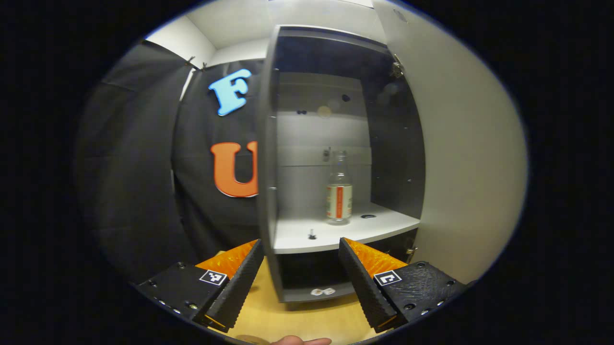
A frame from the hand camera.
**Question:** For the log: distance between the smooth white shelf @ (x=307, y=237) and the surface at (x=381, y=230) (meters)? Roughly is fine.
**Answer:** 0.15 m

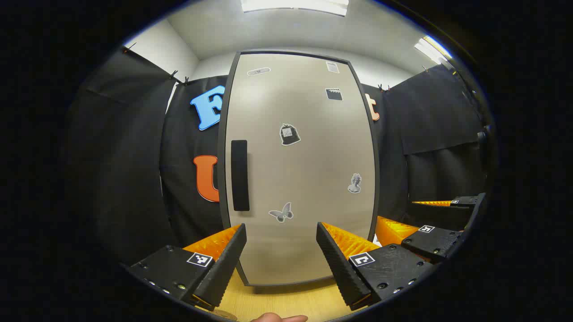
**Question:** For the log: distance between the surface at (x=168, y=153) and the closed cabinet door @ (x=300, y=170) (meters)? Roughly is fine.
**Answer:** 0.84 m

